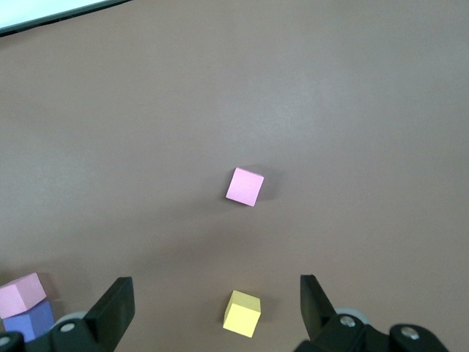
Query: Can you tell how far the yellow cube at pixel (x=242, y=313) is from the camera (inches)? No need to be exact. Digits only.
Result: 23
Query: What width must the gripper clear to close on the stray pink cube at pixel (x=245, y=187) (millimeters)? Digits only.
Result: 59
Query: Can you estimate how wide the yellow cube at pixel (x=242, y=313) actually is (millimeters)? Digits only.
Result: 69
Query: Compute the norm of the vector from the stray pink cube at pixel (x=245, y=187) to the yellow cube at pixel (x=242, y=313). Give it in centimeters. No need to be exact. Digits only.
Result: 26
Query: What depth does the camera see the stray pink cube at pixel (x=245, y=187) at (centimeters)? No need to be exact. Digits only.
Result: 56
